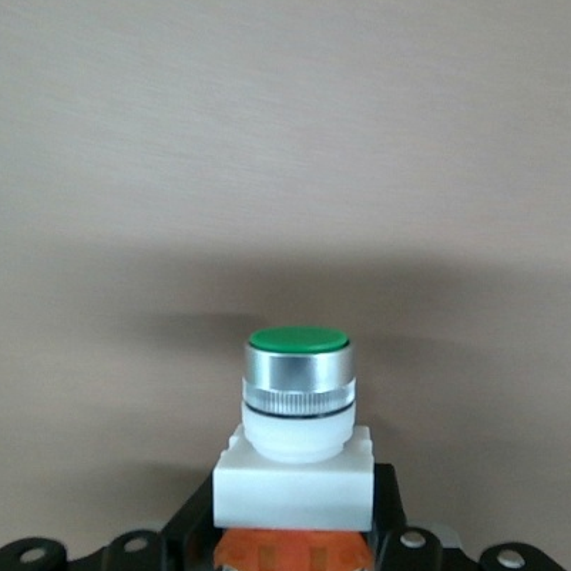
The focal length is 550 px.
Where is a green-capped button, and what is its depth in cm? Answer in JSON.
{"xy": [289, 338], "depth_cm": 13.2}
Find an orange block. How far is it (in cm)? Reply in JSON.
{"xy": [295, 568], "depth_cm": 12.6}
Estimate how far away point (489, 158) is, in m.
0.164
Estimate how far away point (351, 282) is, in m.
0.166
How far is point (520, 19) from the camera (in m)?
0.159
